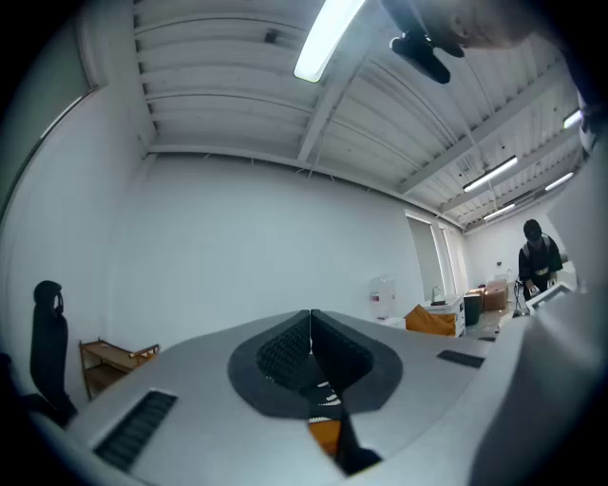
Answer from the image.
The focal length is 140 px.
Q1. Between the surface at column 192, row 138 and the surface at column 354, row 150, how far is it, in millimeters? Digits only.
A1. 2036

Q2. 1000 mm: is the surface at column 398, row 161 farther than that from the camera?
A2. Yes.

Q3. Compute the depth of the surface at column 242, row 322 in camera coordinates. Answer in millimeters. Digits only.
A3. 1006

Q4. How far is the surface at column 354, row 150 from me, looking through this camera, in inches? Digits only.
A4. 64.7

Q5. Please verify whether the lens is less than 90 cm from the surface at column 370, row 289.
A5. No.

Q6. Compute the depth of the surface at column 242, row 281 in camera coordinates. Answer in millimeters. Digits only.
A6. 1125

